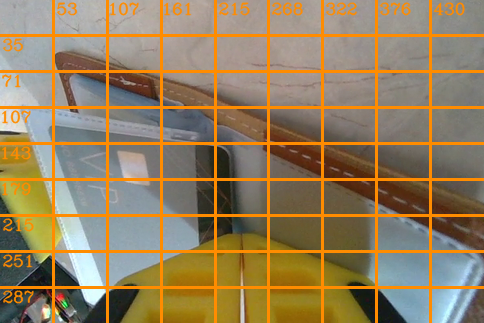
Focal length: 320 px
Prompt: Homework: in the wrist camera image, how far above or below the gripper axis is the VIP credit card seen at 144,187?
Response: Around 19 millimetres up, I think.

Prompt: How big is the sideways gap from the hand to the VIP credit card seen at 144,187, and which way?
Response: My estimate is 27 millimetres to the left.

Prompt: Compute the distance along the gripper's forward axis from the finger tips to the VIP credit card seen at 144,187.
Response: 5 millimetres or so.

